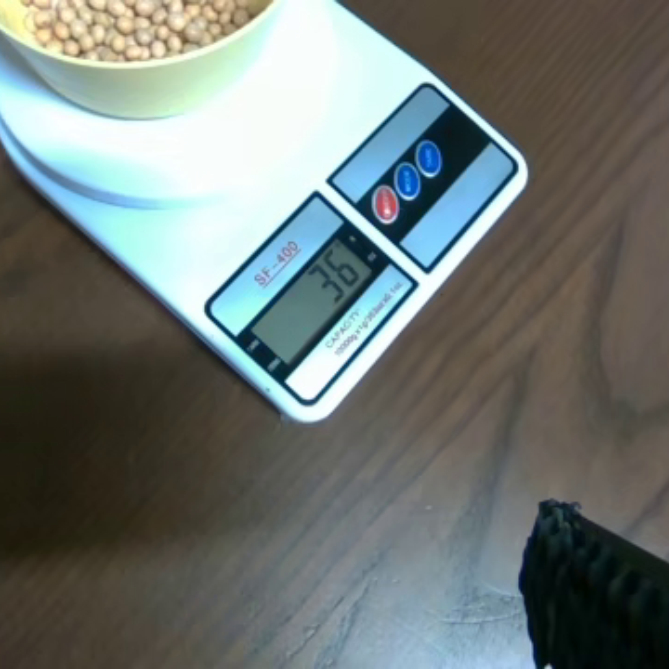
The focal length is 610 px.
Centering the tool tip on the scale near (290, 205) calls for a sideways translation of 17 mm right.
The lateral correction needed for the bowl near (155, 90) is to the left.
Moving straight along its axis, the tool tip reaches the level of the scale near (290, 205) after 166 mm.
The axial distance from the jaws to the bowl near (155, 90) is 156 mm.
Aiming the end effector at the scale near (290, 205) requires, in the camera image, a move up.
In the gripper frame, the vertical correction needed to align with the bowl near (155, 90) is 56 mm up.
